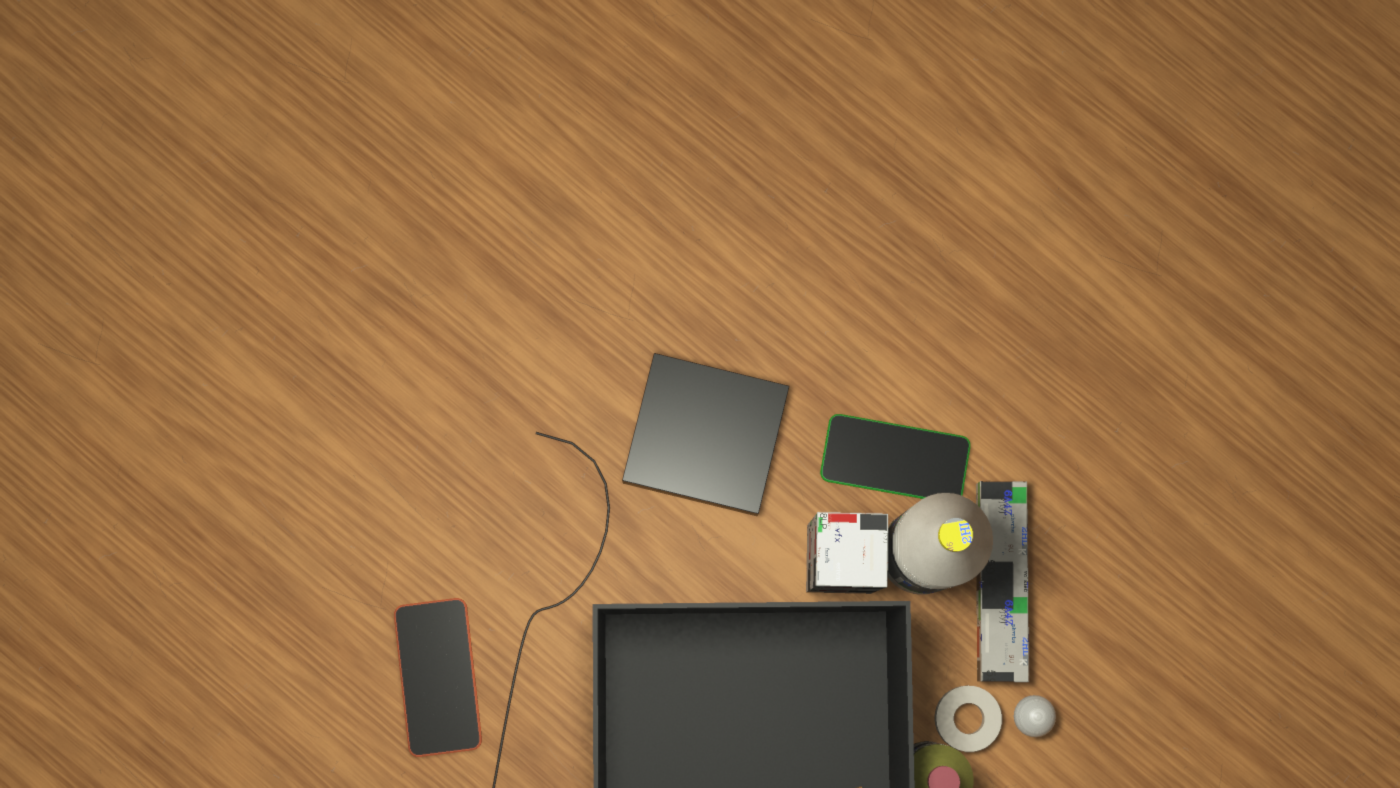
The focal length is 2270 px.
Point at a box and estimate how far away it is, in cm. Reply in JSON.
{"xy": [847, 553], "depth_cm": 218.0}
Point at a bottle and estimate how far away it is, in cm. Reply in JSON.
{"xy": [938, 544], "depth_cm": 208.5}
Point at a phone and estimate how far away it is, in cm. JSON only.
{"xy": [437, 677], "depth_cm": 234.6}
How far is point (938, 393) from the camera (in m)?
2.393
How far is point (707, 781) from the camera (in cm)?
233.9
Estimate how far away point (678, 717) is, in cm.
234.7
